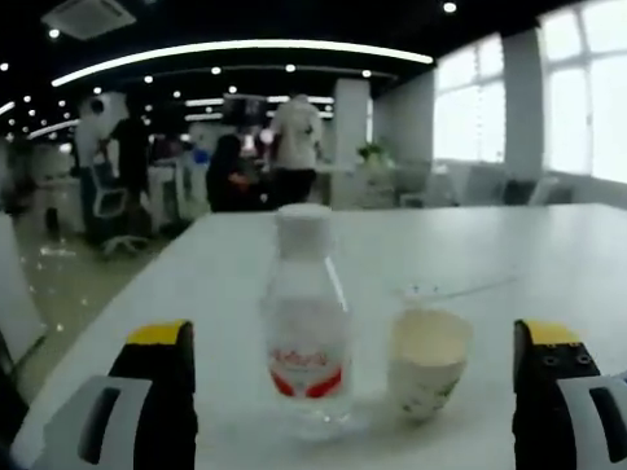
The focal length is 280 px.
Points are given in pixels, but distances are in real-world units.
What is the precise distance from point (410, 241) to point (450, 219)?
305mm

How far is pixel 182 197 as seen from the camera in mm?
3182

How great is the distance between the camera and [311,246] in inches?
5.25

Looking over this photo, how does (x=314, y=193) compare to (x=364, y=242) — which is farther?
(x=314, y=193)

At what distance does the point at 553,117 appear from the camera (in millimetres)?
1740

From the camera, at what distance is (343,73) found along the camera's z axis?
15.998 feet

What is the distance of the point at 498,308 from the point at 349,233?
43.0cm

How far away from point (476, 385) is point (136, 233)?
311.1 centimetres

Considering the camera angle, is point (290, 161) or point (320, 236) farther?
point (290, 161)

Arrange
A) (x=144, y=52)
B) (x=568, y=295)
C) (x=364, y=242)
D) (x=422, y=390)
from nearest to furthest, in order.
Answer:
1. (x=422, y=390)
2. (x=568, y=295)
3. (x=364, y=242)
4. (x=144, y=52)

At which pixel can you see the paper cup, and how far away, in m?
[428,364], 0.153 m

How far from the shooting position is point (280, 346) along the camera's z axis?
136 millimetres

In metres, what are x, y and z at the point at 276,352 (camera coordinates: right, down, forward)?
(-0.021, 0.063, 0.137)

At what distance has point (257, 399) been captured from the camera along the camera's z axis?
0.212m

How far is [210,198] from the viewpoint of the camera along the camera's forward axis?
2230mm

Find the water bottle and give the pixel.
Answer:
(306, 319)

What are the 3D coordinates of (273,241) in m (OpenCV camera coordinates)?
(-0.092, 0.016, 0.637)

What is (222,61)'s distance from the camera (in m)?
3.927

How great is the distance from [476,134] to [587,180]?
1.805m
